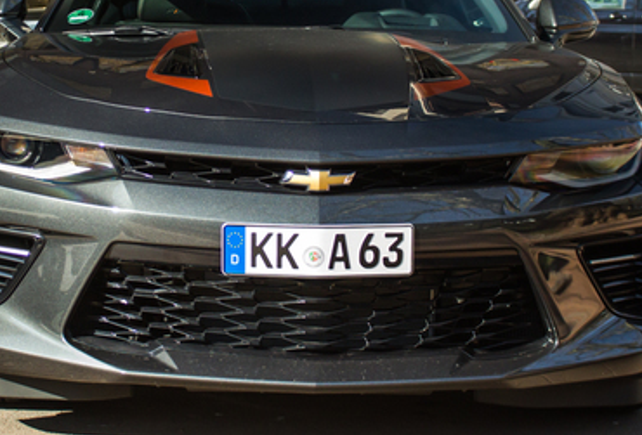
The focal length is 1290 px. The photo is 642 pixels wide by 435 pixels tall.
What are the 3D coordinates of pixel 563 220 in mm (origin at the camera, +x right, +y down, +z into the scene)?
(624, 8, 3366)

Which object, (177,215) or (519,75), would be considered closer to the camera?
(177,215)

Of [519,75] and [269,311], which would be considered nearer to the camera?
[269,311]

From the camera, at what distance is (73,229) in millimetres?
3233

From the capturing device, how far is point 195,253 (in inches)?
126

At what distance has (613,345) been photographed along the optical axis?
348cm

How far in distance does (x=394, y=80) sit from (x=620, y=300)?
0.86 meters

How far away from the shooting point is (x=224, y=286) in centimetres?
327

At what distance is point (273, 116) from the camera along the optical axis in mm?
3362

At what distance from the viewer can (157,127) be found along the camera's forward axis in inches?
129

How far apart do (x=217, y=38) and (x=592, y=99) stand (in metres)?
1.17

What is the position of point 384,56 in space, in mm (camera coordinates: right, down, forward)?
(190, -485, 3865)

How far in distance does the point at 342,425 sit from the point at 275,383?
27.6 inches

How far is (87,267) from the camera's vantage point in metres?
3.24

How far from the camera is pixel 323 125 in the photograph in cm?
334

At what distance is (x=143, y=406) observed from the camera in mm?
3954

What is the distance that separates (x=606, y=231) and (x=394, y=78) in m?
0.72

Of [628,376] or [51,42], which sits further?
[51,42]

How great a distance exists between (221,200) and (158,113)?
1.07ft

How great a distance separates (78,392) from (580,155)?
1476 mm

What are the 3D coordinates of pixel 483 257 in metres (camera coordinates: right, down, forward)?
(0.41, 0.10, 3.30)
